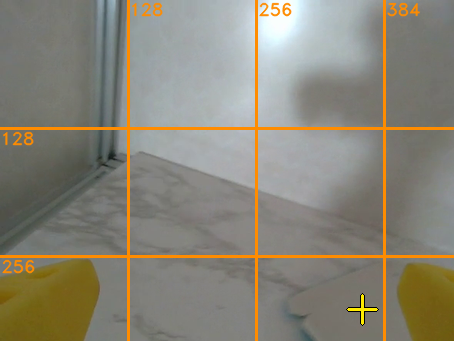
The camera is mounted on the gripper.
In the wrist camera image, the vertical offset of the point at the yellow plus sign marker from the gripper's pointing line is 0.26 meters down.
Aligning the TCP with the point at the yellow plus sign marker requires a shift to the right.
